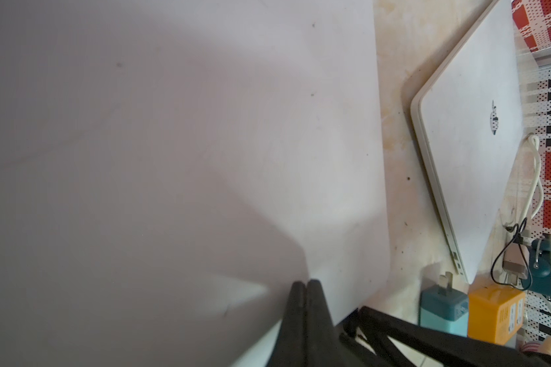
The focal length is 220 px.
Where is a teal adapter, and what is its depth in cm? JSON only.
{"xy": [443, 307], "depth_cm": 18.5}
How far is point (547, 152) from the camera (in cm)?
56.9
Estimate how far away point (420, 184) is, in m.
0.192
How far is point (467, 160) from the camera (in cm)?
22.1
